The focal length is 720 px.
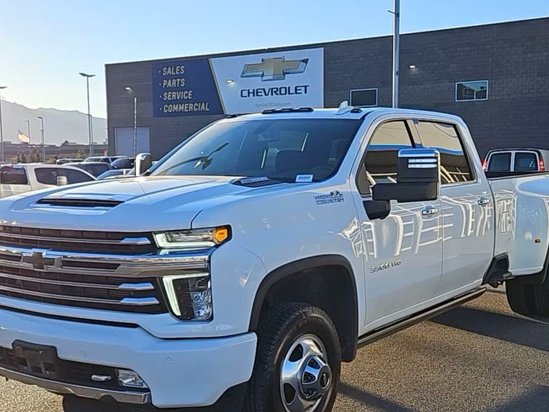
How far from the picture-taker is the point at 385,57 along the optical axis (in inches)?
1314

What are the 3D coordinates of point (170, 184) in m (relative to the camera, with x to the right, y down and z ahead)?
(-0.63, -0.13, 4.45)

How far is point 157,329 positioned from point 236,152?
198 cm

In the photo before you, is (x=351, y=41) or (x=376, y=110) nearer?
(x=376, y=110)

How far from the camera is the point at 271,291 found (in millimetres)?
4117

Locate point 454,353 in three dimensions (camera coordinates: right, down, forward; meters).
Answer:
(1.53, 1.25, 6.03)

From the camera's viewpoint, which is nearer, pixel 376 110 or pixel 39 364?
pixel 39 364

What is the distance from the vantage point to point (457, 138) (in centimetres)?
618

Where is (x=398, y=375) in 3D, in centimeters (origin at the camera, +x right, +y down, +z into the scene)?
(95, 129, 544)

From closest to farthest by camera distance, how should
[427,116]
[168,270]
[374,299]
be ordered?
[168,270] → [374,299] → [427,116]

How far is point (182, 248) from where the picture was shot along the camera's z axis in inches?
140

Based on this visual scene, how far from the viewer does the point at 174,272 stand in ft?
11.6

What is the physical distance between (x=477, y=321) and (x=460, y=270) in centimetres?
186

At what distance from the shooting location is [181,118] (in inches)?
1577

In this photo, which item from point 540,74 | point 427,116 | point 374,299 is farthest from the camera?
point 540,74

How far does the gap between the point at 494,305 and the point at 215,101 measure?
104 ft

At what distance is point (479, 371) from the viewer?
5.50 m

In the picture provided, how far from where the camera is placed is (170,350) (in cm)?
348

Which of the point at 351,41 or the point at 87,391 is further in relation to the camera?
the point at 351,41

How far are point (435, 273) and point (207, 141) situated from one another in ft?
6.58

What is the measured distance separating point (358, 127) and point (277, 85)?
32229 mm

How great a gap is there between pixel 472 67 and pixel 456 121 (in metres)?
26.5

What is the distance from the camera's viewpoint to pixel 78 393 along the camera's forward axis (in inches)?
145
